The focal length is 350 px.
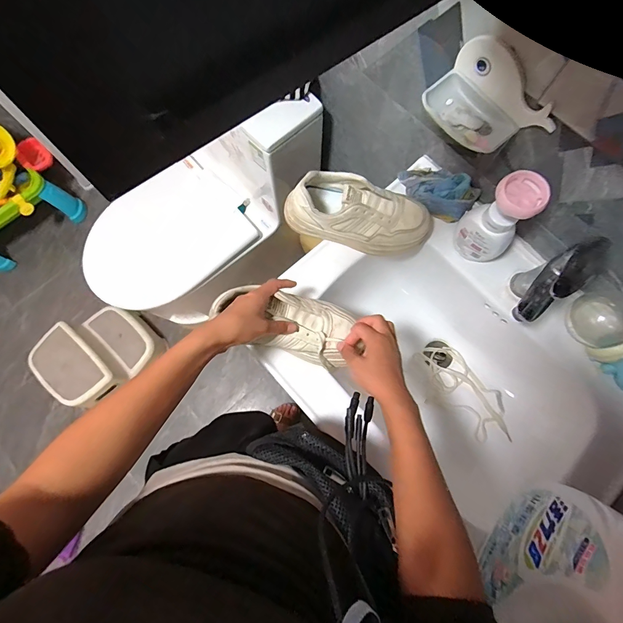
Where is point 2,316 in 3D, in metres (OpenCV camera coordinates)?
(-1.145, 0.019, 1.299)

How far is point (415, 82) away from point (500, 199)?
0.805 ft

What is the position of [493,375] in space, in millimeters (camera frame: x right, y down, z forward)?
(347, 122, 669)

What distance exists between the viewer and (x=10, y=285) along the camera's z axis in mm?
1323

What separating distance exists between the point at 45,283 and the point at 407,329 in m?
1.363

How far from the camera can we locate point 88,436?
33.4 cm

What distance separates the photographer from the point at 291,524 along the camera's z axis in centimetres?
30.9

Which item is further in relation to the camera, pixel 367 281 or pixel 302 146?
pixel 302 146

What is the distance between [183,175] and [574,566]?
1.051 meters

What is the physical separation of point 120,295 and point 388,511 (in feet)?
2.819

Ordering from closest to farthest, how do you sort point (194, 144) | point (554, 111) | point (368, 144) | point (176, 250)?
point (194, 144)
point (554, 111)
point (368, 144)
point (176, 250)

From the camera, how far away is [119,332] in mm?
1189

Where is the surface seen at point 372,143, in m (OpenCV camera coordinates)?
(0.129, -0.353, 0.735)

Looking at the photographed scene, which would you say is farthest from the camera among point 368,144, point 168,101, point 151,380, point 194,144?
point 368,144

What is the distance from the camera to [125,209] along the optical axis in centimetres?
93.6

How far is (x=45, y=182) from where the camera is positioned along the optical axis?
1186 millimetres

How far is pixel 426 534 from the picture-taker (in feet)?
1.045

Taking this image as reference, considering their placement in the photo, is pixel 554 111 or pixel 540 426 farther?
pixel 540 426

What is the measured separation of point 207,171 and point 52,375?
775mm

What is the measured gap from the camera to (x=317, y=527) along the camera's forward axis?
30.1 centimetres

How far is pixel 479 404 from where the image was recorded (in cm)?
66.8

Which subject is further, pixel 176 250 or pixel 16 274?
pixel 16 274

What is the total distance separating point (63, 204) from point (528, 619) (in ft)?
5.272
